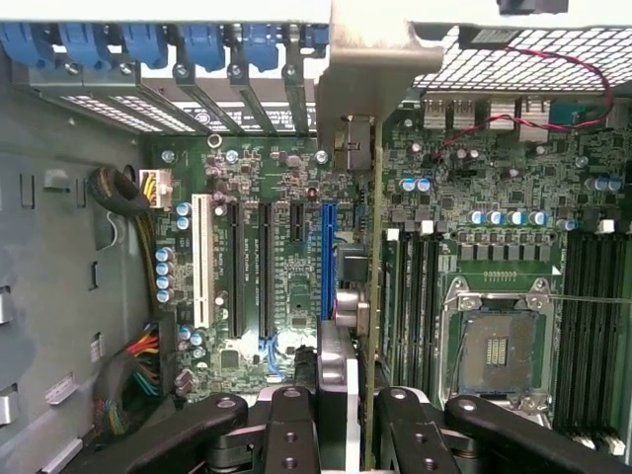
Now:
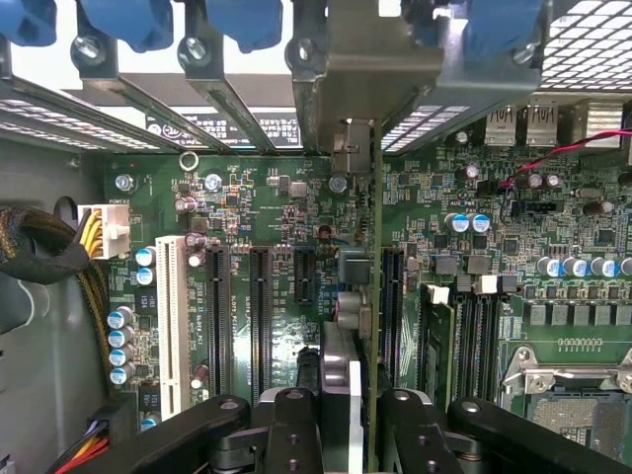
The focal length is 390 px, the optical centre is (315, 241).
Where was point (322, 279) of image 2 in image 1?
[310, 227]
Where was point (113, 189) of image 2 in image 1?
[159, 161]
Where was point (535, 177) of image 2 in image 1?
[461, 151]
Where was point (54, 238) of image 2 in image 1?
[128, 189]
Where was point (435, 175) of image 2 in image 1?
[392, 151]
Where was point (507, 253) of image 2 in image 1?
[445, 208]
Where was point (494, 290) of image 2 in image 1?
[431, 231]
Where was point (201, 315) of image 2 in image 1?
[222, 253]
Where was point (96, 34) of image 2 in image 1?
[185, 62]
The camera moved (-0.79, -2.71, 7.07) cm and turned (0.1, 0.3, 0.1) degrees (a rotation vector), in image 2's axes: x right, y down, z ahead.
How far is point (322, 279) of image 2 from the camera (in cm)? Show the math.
In image 1: (310, 227)
Lens distortion: small
Corrected for the turn = (310, 227) rotated by (-0.1, -0.3, -0.1) degrees = (308, 228)
Parallax in y = 228 − 279 = -51 px
Pixels from centre = 228 − 241 = -13 px
Depth = (focal length × move down − pixels from centre × move ahead) ÷ parallax = (390 × (-2.71) − (-13) × 7.07) ÷ (-51) = (-1056.9 − (-91.91)) ÷ (-51) = -964.99 ÷ (-51) = 18.9 cm
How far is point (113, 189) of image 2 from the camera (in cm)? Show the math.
In image 1: (159, 161)
Lens distortion: small
Corrected for the turn = (159, 161) rotated by (-0.1, -0.3, -0.1) degrees = (157, 162)
Parallax in x = 157 − 113 = 44 px
Pixels from centre = 157 − 315 = -158 px
Depth = (focal length × move right − pixels from centre × move ahead) ÷ parallax = (390 × (-0.79) − (-158) × 7.07) ÷ 44 = (-308.1 − (-1117.06)) ÷ 44 = 808.96 ÷ 44 = 18.4 cm
